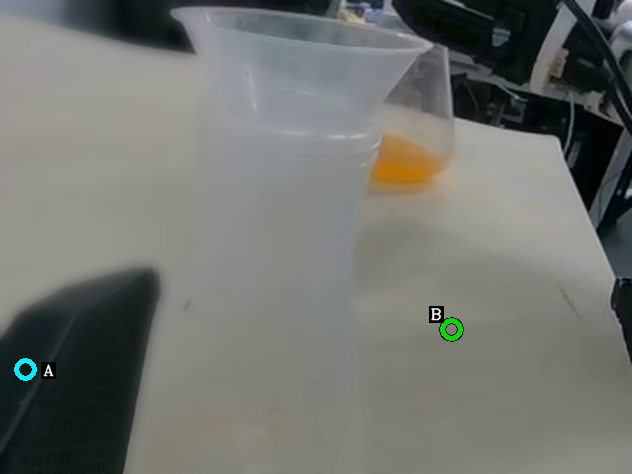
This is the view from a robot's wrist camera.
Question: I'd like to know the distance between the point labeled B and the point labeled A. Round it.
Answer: About 26cm.

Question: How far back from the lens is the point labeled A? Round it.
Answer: About 7cm.

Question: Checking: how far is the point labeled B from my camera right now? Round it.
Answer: About 31cm.

